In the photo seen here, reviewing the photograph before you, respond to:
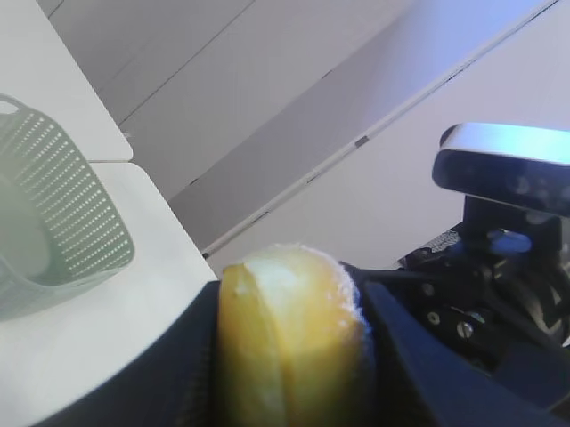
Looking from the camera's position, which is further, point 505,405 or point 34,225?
point 34,225

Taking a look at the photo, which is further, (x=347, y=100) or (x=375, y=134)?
(x=347, y=100)

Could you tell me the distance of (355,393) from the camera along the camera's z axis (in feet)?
0.294

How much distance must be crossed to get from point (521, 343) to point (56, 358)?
1.354 ft

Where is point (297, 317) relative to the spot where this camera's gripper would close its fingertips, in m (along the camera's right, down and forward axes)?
(0.000, -0.008, -0.034)

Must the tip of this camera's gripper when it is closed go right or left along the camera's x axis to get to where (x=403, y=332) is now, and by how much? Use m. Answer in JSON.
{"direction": "right", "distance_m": 0.022}

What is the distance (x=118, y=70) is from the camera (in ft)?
5.154

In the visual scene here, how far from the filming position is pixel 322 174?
1.378 meters

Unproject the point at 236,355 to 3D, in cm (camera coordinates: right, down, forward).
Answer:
(-1.0, 3.1, 8.8)

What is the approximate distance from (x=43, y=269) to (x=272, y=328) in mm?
469

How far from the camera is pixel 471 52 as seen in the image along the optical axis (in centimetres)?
125.0

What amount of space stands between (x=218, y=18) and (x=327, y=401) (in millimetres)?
1701

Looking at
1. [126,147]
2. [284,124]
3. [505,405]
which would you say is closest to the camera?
[505,405]

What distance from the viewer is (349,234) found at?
135.1 centimetres

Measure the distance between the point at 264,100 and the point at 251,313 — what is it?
1598 millimetres

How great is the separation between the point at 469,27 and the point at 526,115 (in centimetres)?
30.9

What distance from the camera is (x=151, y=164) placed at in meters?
1.784

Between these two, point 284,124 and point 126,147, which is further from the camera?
point 284,124

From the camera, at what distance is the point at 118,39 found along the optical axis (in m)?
1.435

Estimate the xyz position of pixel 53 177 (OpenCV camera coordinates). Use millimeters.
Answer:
(-264, -24, 504)

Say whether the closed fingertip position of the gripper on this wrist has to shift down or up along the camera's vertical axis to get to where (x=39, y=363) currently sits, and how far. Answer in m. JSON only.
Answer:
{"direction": "down", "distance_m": 0.122}

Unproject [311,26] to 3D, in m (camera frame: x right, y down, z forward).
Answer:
(0.089, -0.606, 1.546)

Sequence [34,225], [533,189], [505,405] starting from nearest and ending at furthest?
1. [505,405]
2. [533,189]
3. [34,225]

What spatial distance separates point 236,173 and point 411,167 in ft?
2.154

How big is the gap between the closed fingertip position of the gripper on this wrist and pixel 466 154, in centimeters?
12.9

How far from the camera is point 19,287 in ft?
1.150

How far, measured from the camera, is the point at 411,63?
136.7 centimetres
